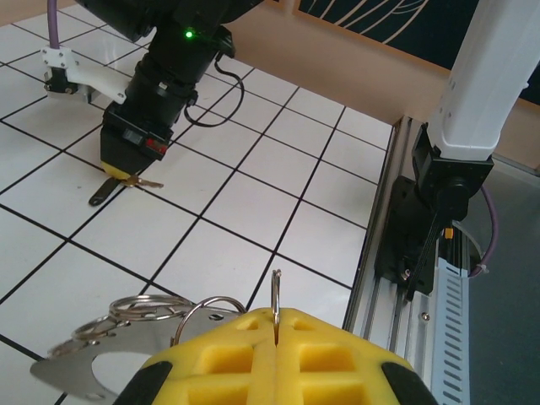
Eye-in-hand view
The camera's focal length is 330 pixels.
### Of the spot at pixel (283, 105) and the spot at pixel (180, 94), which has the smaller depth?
The spot at pixel (180, 94).

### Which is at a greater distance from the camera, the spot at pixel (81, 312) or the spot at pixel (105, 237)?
The spot at pixel (105, 237).

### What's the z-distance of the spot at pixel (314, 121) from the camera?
23.4 in.

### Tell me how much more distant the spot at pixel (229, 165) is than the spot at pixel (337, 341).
15.8 in.

